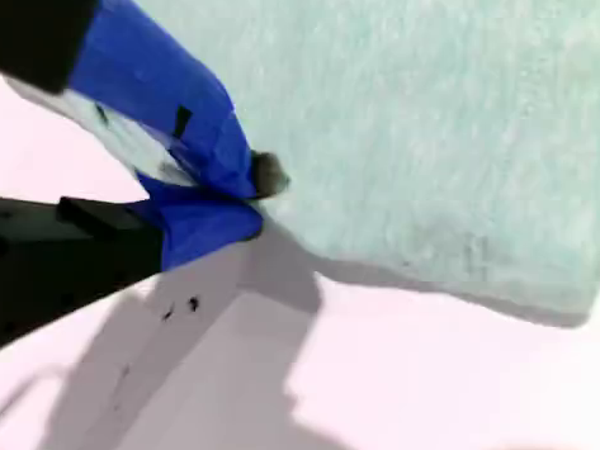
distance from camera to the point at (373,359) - 104 mm
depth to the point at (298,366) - 109 mm
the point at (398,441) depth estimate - 98 mm
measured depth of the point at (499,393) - 94 mm
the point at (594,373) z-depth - 90 mm
